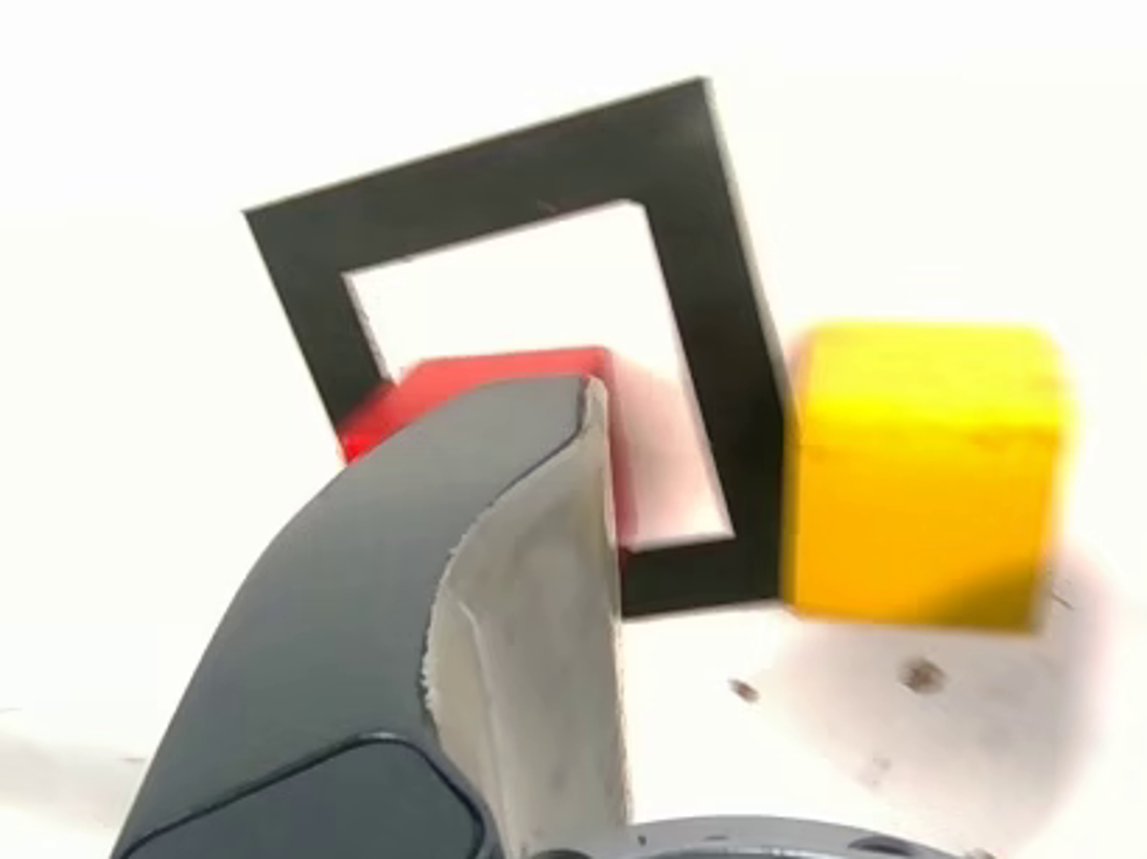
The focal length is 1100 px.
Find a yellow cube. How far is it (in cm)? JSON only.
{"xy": [924, 449], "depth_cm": 16.4}
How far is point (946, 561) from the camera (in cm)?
17.1
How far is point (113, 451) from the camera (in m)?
0.252
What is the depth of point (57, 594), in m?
0.278
